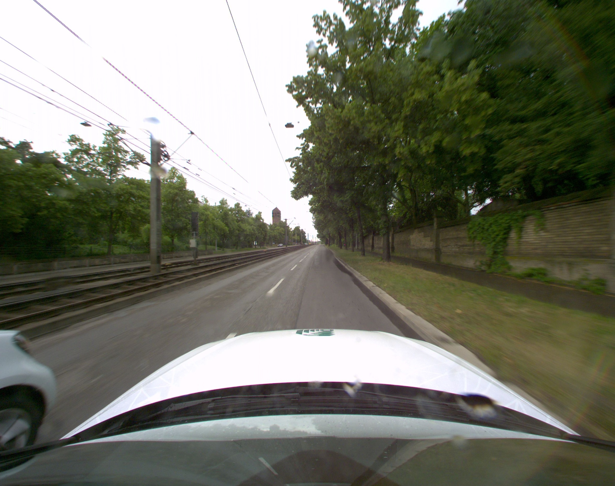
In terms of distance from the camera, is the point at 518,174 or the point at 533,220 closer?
the point at 518,174

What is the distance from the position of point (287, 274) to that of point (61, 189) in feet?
58.8

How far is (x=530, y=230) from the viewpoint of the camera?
26.1 feet

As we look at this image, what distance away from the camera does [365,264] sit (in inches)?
521

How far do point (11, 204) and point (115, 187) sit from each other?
23.2 feet

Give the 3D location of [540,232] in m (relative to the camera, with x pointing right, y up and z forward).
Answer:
(7.52, 0.28, 7.58)

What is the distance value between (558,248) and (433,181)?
6.00 meters

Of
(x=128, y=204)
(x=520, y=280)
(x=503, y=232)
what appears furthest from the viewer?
(x=128, y=204)

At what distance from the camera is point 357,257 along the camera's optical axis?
1962 cm

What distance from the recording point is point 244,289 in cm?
766

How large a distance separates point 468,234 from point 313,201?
1866 centimetres

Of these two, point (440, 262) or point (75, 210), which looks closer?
point (440, 262)

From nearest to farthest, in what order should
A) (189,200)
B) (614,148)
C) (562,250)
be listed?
1. (614,148)
2. (562,250)
3. (189,200)

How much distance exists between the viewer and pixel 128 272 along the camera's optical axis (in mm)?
12779

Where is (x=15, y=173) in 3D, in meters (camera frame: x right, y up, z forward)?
(-18.83, 4.28, 14.64)

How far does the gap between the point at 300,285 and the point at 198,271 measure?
7417 millimetres

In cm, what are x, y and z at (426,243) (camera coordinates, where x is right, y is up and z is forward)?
(789, -13, 1585)

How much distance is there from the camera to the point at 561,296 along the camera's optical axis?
18.2 ft

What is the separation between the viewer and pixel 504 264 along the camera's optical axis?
350 inches

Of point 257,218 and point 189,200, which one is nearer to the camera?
point 189,200

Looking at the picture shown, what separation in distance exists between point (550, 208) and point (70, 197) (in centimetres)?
2620

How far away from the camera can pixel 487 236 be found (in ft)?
31.5

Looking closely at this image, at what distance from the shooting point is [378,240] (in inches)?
1150
